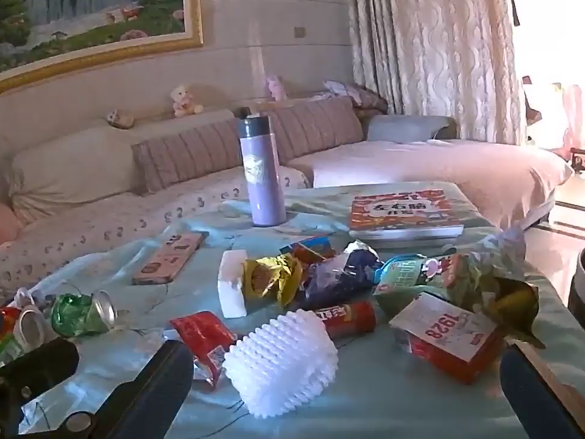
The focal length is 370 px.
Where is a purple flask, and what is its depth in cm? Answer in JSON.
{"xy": [265, 173], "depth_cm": 60.9}
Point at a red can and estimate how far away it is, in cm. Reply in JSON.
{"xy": [346, 317], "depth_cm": 32.8}
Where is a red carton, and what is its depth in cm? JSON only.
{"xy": [448, 338], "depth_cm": 26.9}
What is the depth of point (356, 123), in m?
2.47
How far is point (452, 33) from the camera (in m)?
2.06
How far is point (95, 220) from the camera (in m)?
1.43
